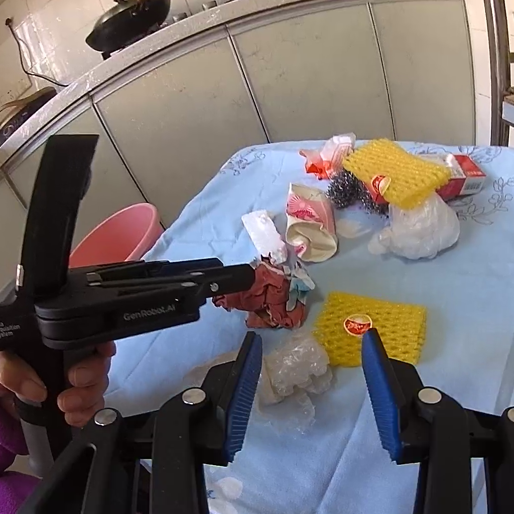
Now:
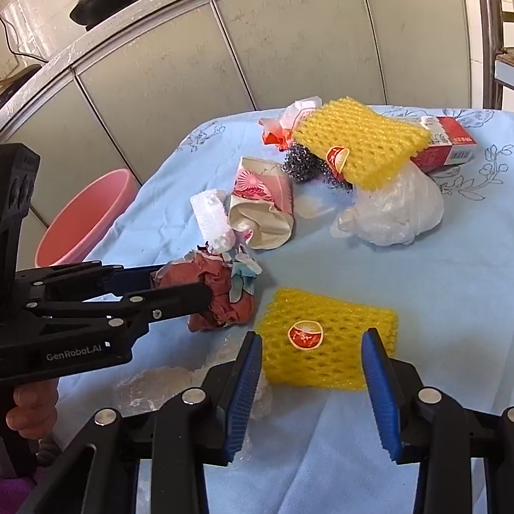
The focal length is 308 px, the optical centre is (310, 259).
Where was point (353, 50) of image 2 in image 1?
[364, 87]
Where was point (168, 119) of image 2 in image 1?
[184, 152]
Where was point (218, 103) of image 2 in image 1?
[234, 138]
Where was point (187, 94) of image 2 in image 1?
[204, 128]
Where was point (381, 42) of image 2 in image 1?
[390, 78]
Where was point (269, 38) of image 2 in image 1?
[284, 75]
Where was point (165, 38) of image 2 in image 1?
[183, 71]
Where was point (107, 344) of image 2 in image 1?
moved
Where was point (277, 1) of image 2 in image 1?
[292, 38]
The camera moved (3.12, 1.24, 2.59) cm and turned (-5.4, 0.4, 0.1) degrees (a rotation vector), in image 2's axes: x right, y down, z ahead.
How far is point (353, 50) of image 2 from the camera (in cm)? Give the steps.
Same point in image 1: (364, 87)
Lens distortion: too large to triangulate
Depth ~ 71.5 cm
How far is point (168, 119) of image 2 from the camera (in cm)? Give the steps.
Same point in image 1: (184, 152)
Lens distortion: too large to triangulate
Depth ~ 69.6 cm
